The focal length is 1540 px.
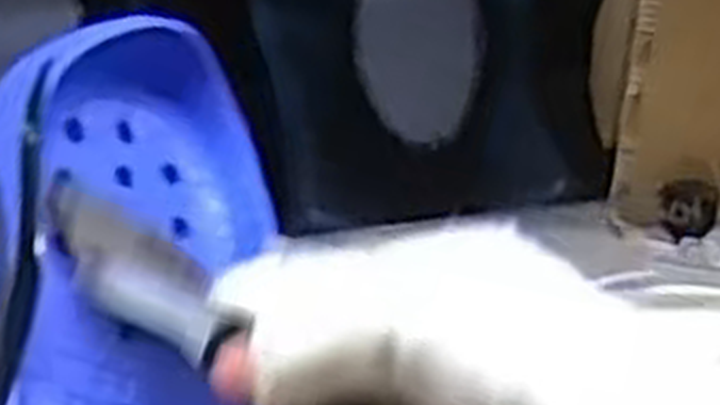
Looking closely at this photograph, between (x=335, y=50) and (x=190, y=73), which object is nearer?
(x=190, y=73)

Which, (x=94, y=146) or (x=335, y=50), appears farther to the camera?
(x=335, y=50)

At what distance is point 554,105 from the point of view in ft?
2.442

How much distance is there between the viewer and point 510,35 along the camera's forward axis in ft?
2.495

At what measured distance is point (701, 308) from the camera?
0.606 m

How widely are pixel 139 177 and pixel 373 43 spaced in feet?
1.280

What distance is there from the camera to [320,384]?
28.6 cm

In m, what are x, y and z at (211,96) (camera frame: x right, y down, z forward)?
(-0.037, -0.026, 0.381)

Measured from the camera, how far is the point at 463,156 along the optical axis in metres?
0.750

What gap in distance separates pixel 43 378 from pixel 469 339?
0.099 meters

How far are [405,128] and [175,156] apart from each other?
1.249 feet

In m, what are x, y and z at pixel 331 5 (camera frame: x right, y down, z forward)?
(-0.014, -0.099, 0.768)

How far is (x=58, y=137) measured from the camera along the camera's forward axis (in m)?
0.359

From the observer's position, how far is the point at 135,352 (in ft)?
1.123

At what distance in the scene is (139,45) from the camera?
37.1cm

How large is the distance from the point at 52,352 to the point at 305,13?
18.33 inches

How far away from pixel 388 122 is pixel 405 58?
3.2cm

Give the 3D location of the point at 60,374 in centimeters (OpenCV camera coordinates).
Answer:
(-6.3, 3.6, 32.8)

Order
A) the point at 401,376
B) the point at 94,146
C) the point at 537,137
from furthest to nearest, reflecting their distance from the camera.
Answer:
the point at 537,137 > the point at 94,146 > the point at 401,376

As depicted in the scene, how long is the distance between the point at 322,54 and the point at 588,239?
187mm

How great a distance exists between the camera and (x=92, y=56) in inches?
14.24

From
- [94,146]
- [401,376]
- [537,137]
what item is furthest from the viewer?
[537,137]

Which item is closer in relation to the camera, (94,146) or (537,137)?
(94,146)
